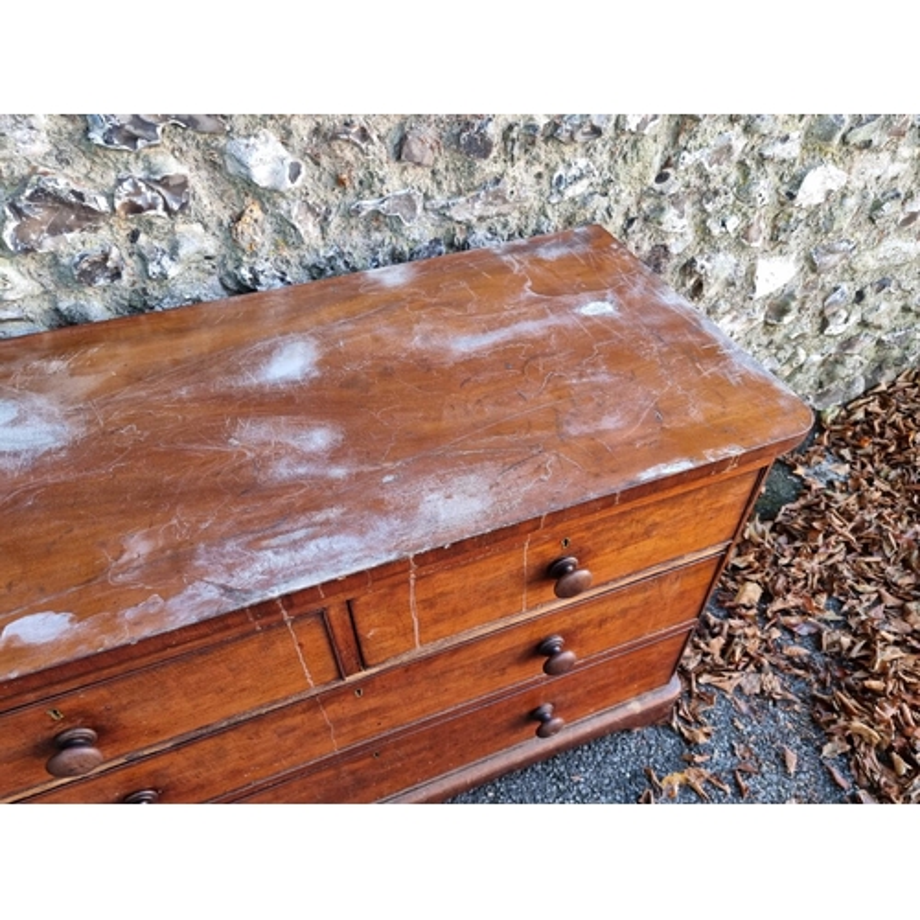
[request] Which object lies further away from the lens, the wooden drawer near (411, 696) or the turned wooden knob near (74, 753)?
[reply] The wooden drawer
[request] Would you mind estimating how wide the turned wooden knob near (74, 753) is? (Unit: inches) A rough figure will do.
[reply] Around 2 in
[request] Measure how far the turned wooden knob near (74, 753) and the drawer front near (483, 729) are from each other. (Unit: inches) A rough figure will do.
[reply] Around 21 in
